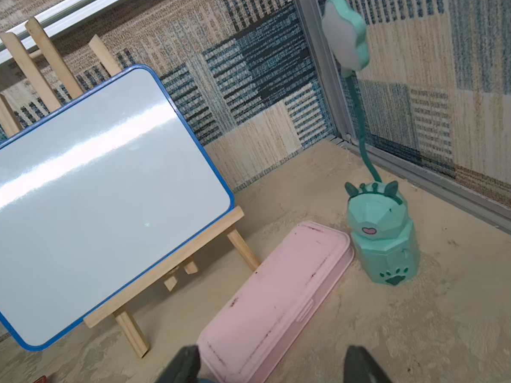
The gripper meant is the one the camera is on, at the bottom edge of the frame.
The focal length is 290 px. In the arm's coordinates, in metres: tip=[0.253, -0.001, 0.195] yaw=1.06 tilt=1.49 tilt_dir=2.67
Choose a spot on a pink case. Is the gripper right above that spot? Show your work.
Pink case: pixel (243, 342)
Going straight down, the gripper lands: below the image
Gap right in the image ≈ -0.101 m
Gap up in the image ≈ 0.126 m
Image right, in the arm's axes = (cos(yaw), sin(yaw)) = (cos(1.06), sin(1.06)) = (0.489, 0.872)
Image up, in the arm's axes = (-sin(yaw), cos(yaw)) = (-0.872, 0.489)
Move = gap right · image right + gap up · image up = -0.101 · (0.489, 0.872) + 0.126 · (-0.872, 0.489) = (-0.159, -0.026) m
Target = tip + move = (0.253, -0.001) + (-0.159, -0.026) = (0.094, -0.027) m
Length of the move = √((-0.159)² + (-0.026)²) = 0.161 m
Lined up (within 0.02 m)? 0.161 ≥ 0.02, so no
